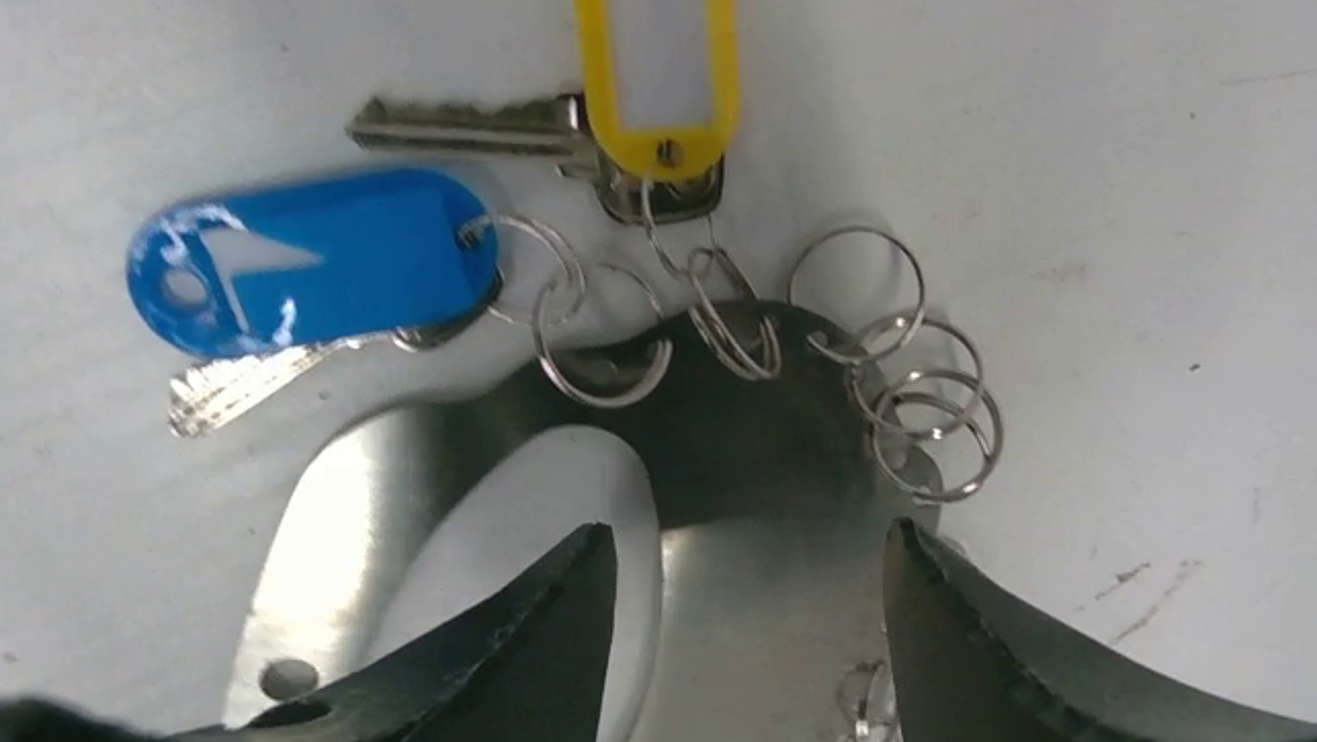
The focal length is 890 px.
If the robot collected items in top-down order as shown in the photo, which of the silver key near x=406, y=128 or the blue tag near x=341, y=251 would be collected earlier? the silver key
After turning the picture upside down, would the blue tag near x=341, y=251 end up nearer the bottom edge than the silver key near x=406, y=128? no
